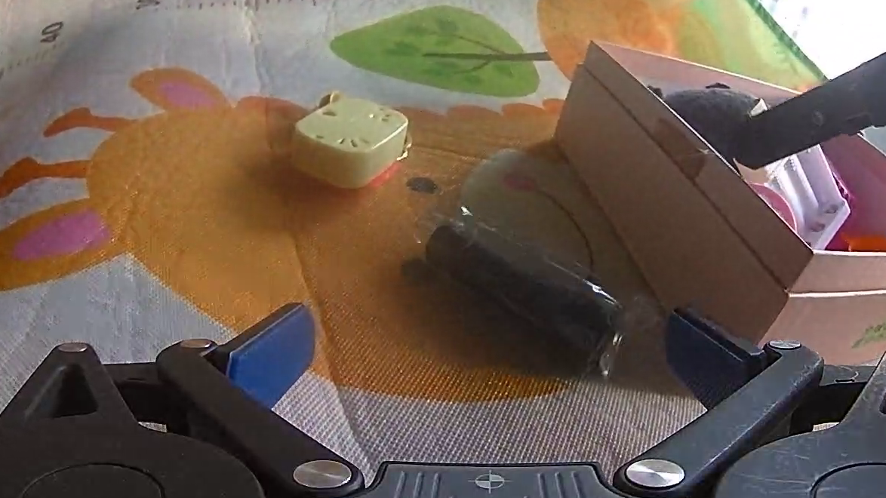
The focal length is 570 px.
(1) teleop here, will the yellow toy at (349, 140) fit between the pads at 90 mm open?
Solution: yes
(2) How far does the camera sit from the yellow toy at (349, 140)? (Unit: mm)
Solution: 228 mm.
